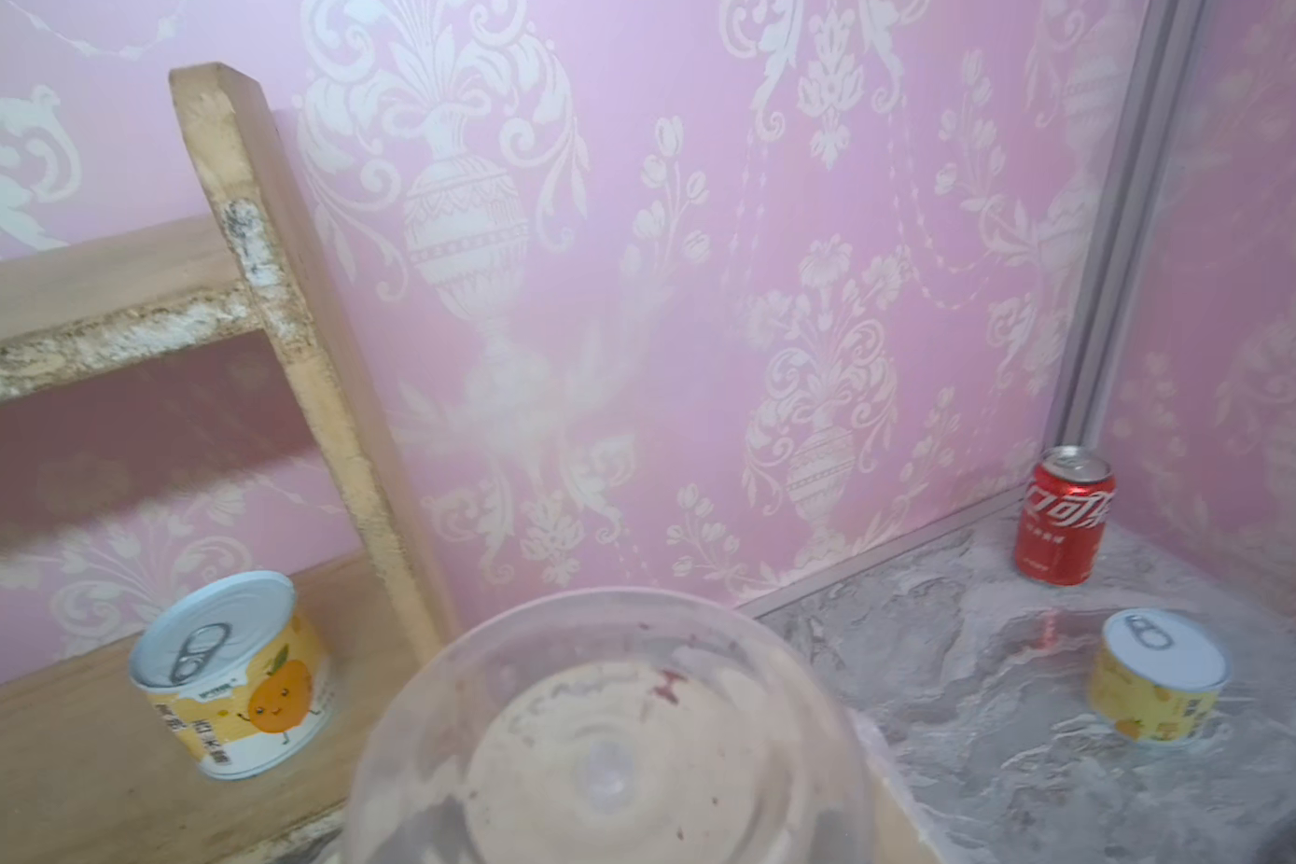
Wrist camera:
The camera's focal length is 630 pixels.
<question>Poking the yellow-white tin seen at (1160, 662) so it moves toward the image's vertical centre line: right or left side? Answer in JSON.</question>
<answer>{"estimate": "right"}</answer>
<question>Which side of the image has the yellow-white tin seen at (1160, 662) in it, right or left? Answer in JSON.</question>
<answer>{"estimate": "right"}</answer>
